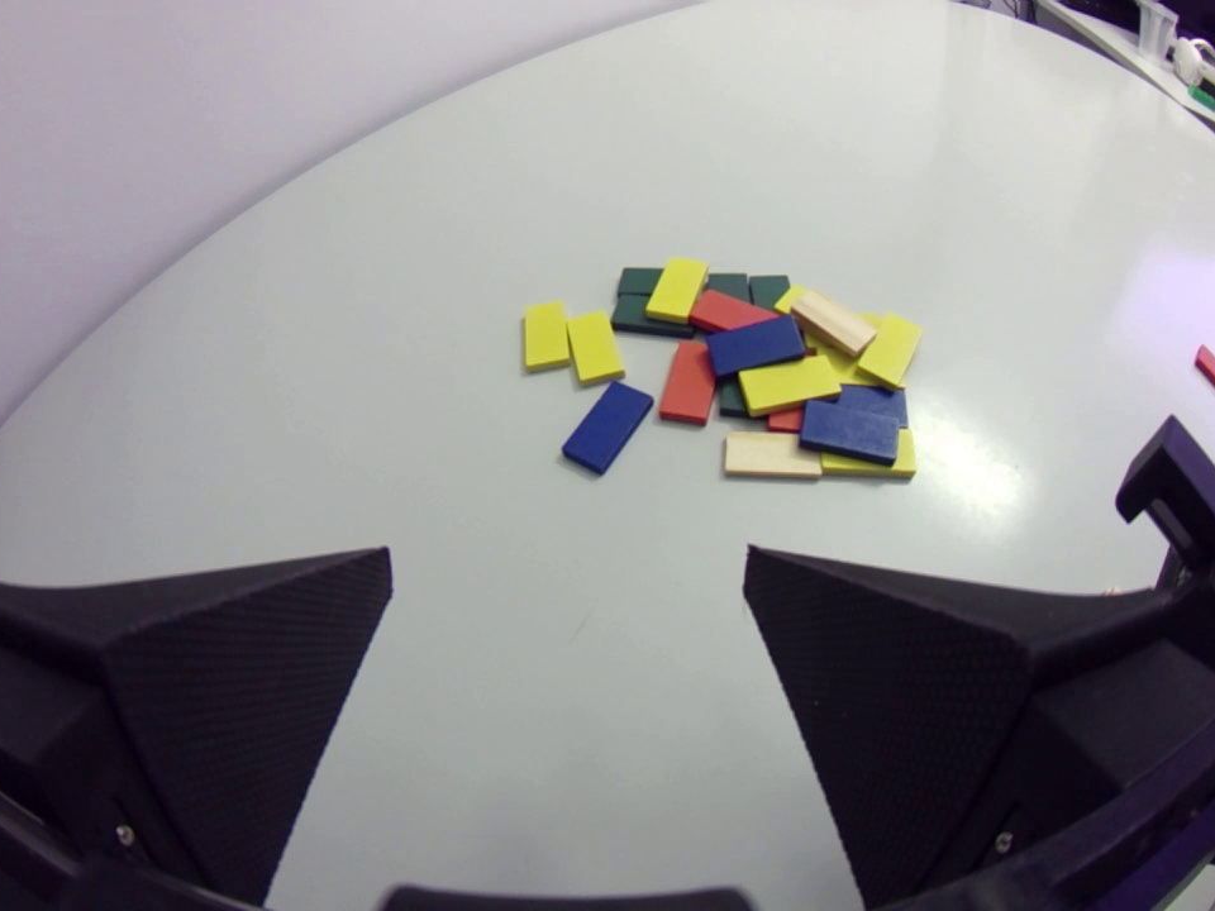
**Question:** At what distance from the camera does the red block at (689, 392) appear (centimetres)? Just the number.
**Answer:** 24.9

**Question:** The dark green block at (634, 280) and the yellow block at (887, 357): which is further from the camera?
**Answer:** dark green block

